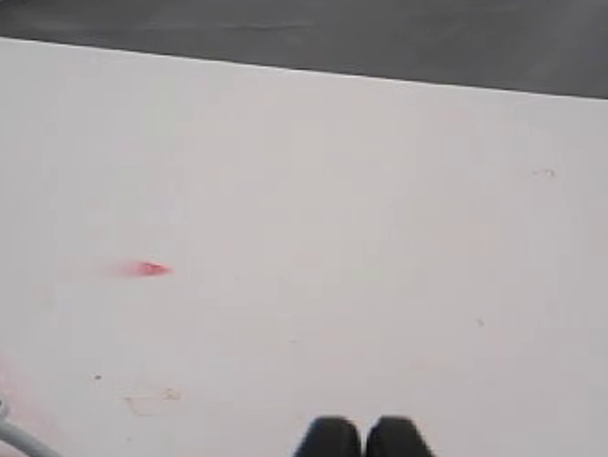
the spot at pixel [113, 59] camera range - 72.7 centimeters
the spot at pixel [231, 351] / the spot at pixel [113, 59] distance - 37.8 centimeters
the spot at pixel [592, 352] z-depth - 42.1 centimeters
the spot at pixel [231, 351] depth (from camera) - 42.0 centimeters
the spot at pixel [255, 402] range from camera - 38.9 centimeters
the spot at pixel [257, 203] depth (from camera) - 53.5 centimeters
shallower of the spot at pixel [537, 282] and the spot at pixel [542, 83] - the spot at pixel [537, 282]
real distance the spot at pixel [255, 402] to the spot at pixel [537, 282] - 17.0 centimeters
